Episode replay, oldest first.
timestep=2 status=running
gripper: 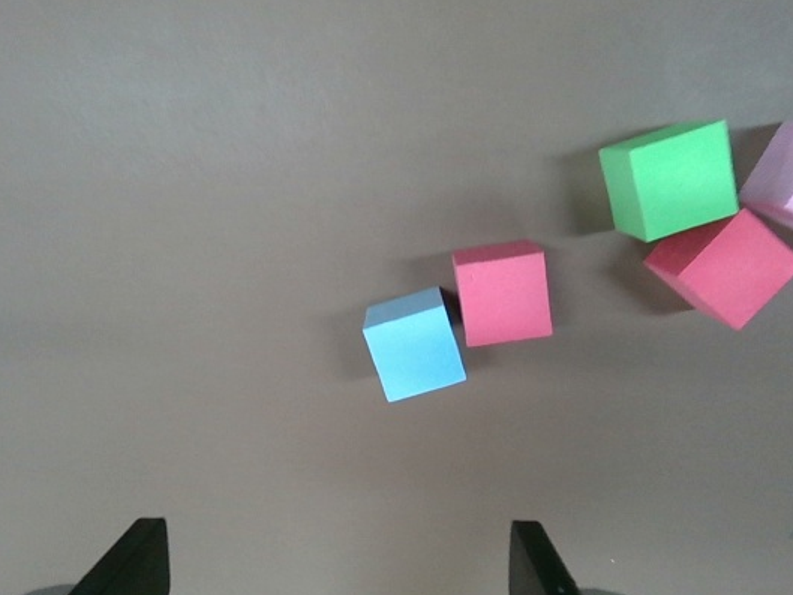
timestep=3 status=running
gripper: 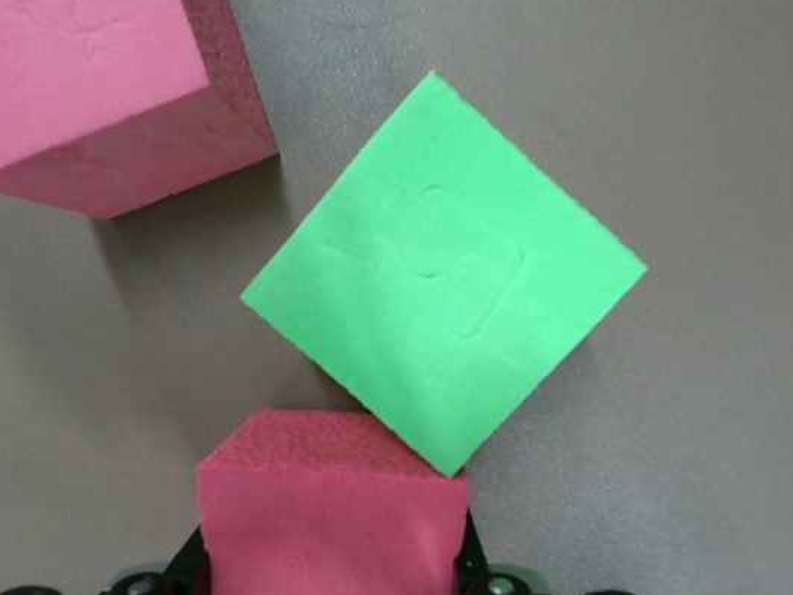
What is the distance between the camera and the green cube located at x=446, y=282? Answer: about 11.9 centimetres
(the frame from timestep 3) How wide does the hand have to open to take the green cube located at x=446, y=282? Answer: about 5.9 centimetres
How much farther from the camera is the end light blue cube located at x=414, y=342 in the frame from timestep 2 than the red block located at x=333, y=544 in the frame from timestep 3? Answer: 29.1 centimetres
